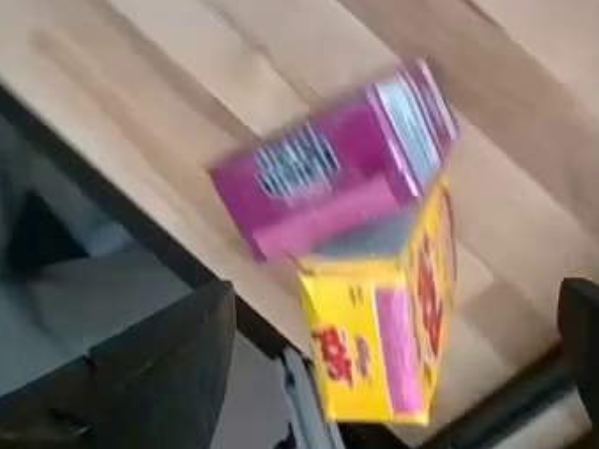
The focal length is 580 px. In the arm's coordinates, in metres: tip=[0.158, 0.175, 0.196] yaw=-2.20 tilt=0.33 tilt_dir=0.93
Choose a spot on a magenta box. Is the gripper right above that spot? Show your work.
Magenta box: at (347, 167)
Going straight down, the gripper lands at: (500, 106)
Gap right in the picture ≈ -0.039 m
Gap up in the picture ≈ 0.000 m
Picture right, in the arm's axes = (cos(yaw), sin(yaw)) = (cos(-2.20), sin(-2.20)) = (-0.589, -0.808)
Picture up, in the arm's axes = (-sin(yaw), cos(yaw)) = (0.808, -0.589)
Move = gap right · picture right + gap up · picture up = -0.039 · (-0.589, -0.808) + 0.000 · (0.808, -0.589) = (0.023, 0.032) m
Goal = tip + move = (0.158, 0.175) + (0.023, 0.032) = (0.181, 0.207) m
Length of the move = √(0.023² + 0.032²) = 0.039 m
Lined up (within 0.02 m)? 0.039 ≥ 0.02, so no
